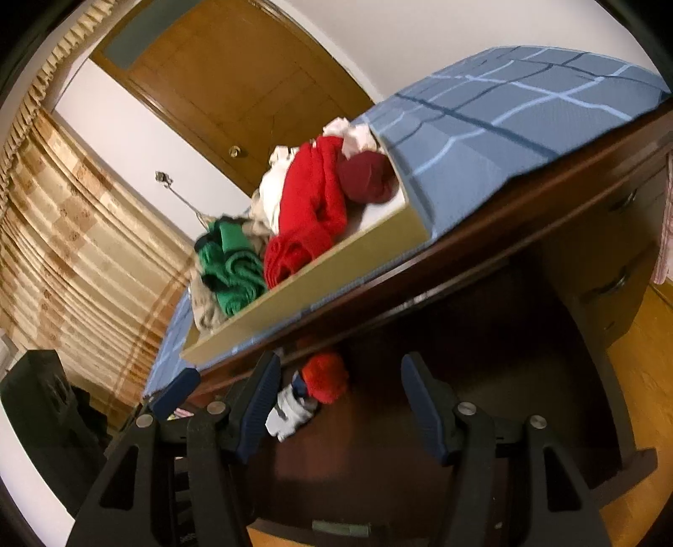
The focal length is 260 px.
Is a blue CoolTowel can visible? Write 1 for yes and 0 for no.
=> 0
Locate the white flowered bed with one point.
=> This photo doesn't show any white flowered bed.
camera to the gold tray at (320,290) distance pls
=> Relative to the camera, the gold tray at (320,290) sits at a depth of 16.8 centimetres.
